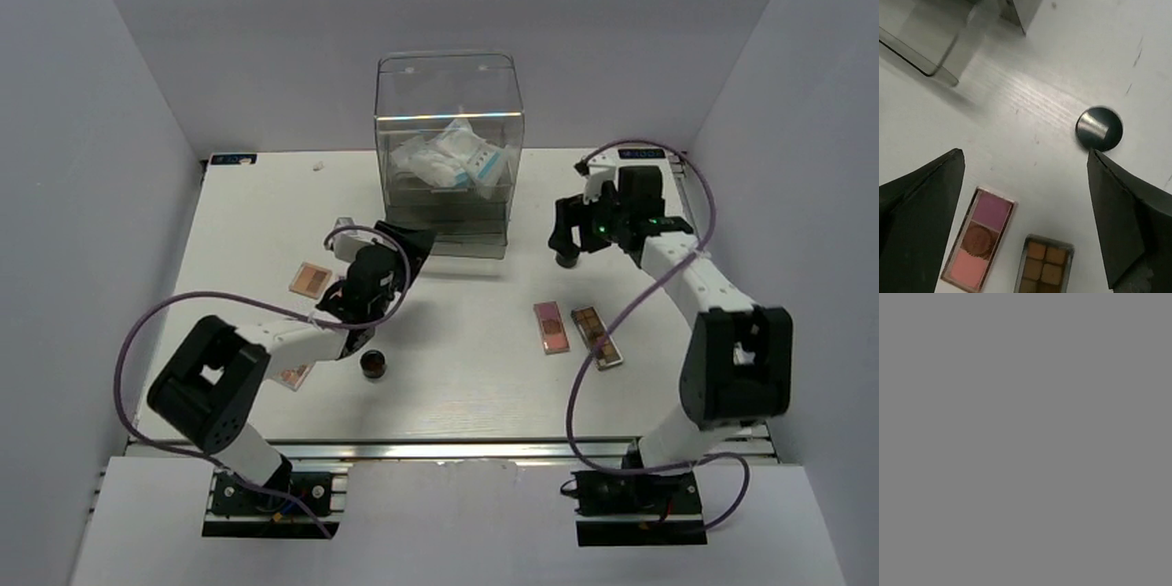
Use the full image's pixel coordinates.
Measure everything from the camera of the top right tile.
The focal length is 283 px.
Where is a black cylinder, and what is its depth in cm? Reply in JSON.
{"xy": [1099, 127], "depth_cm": 29.3}
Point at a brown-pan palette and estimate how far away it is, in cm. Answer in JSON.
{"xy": [1041, 264], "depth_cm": 29.1}
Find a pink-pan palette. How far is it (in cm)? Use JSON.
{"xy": [980, 239], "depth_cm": 30.0}
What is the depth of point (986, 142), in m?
0.314
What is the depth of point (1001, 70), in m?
0.321
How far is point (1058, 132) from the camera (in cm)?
30.9
